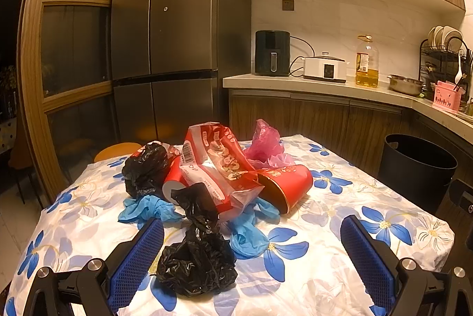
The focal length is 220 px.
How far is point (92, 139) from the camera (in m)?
1.094
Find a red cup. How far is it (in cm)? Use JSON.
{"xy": [285, 184], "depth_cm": 32.2}
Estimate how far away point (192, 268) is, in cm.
18.3
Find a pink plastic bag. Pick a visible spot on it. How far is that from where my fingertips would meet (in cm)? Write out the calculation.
Where the fingertips would meet: at (250, 216), depth ≈ 13.1 cm
Pink plastic bag: at (266, 145), depth ≈ 42.7 cm
Forward = object depth - fingertip depth = 42.7 - 13.1 = 29.6 cm
Right of the fingertips ≈ 3.1 cm
Down from the fingertips ≈ -6.5 cm
Total distance = sqrt(forward^2 + right^2 + down^2) = sqrt(29.6^2 + 3.1^2 + (-6.5)^2) = 30.5 cm
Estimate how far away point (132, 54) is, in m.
0.954
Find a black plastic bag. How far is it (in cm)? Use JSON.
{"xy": [144, 172], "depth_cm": 29.6}
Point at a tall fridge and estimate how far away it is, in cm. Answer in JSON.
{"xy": [181, 2], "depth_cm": 77.7}
